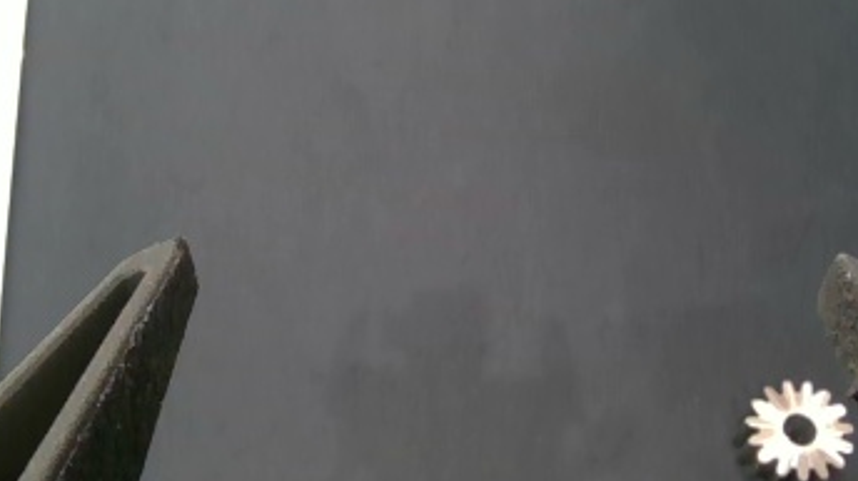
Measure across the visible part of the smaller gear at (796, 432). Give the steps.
Real size: about 4.7 cm
Opposite edges: (754, 432), (851, 432)
Size in the image = 851 - 754 = 97 px
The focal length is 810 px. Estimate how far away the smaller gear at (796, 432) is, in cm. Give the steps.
Depth = focal length * real size / size in the image = 810 * 4.7 / 97 = 39.2 cm
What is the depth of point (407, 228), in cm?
49.5
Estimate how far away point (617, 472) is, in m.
0.42
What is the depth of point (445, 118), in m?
0.53
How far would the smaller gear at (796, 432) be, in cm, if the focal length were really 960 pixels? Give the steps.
Depth = focal length * real size / size in the image = 960 * 4.7 / 97 = 46.5 cm
